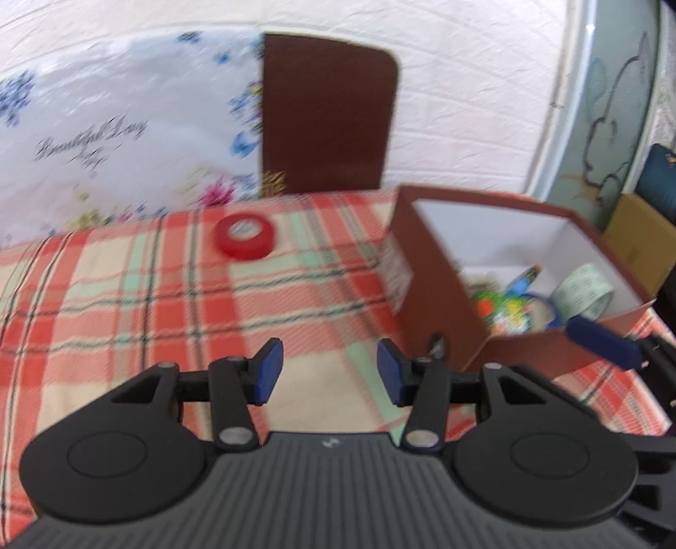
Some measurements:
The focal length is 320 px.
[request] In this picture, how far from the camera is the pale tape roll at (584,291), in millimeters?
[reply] Around 248 mm
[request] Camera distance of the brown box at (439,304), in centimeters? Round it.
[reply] Around 21 cm
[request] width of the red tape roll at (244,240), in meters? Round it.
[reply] Around 0.07 m
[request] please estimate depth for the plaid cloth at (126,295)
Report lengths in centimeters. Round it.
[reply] Around 27 cm
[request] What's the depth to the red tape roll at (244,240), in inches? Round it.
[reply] Around 13 in
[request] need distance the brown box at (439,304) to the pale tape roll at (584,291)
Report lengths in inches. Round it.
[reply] Around 8 in
